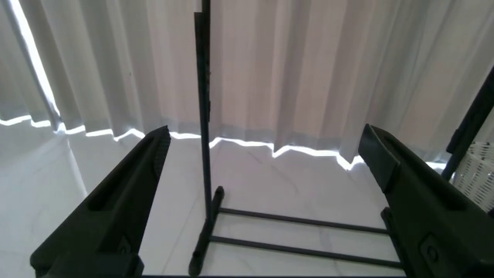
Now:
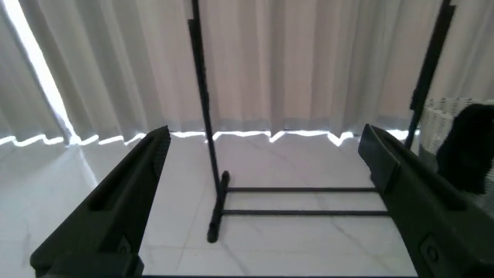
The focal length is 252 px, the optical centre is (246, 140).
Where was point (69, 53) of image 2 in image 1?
[63, 33]
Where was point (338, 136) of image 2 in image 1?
[349, 160]
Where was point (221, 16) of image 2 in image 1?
[237, 12]
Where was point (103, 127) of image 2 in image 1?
[92, 117]
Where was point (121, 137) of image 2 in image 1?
[110, 131]
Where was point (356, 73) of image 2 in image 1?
[380, 95]
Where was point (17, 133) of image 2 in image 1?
[3, 112]
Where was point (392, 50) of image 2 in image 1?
[425, 74]
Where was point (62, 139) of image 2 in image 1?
[49, 123]
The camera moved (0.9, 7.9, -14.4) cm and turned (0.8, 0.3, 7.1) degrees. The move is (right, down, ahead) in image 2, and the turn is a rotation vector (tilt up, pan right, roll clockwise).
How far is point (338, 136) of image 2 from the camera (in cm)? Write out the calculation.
Same point in image 1: (349, 160)
Lens distortion: small
With the camera's turn undone = (349, 160) rotated by (-0.8, -0.3, -7.1) degrees = (349, 151)
Parallax in y = 151 − 136 = 15 px
Pixels from centre = 151 − 140 = 11 px
Depth = (focal length × move down − pixels from centre × move ahead) ÷ parallax = (252 × 7.9 − 11 × (-14.4)) ÷ 15 = (1990.8 − (-158.4)) ÷ 15 = 2149.2 ÷ 15 = 143.3 cm
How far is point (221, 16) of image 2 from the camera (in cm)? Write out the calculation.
Same point in image 1: (237, 12)
Lens distortion: small
With the camera's turn undone = (237, 12) rotated by (-0.8, -0.3, -7.1) degrees = (220, 18)
Parallax in y = 18 − 16 = 2 px, too small to triangulate
Depth by eye ≈ 120.1 cm
